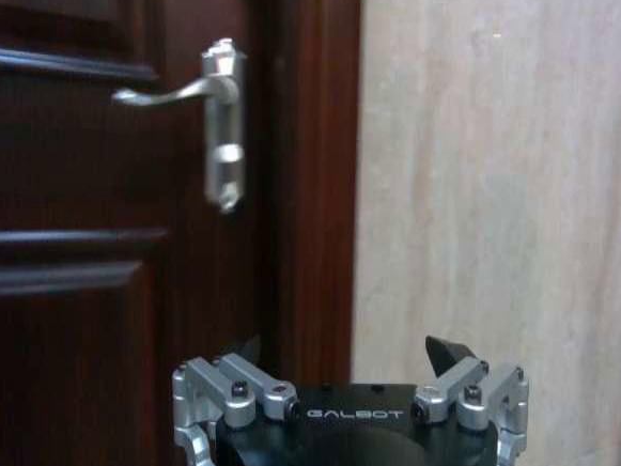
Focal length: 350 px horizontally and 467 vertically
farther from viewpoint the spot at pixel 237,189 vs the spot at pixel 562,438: The spot at pixel 562,438.
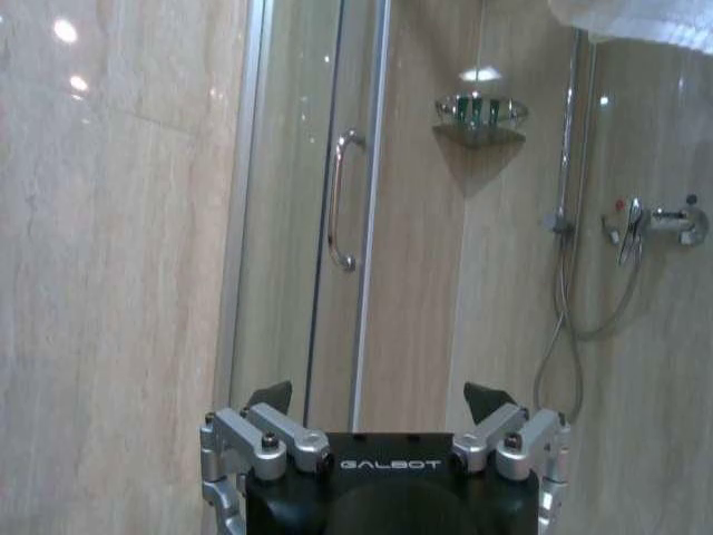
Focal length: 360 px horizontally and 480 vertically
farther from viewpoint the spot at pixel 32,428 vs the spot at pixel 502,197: The spot at pixel 502,197.
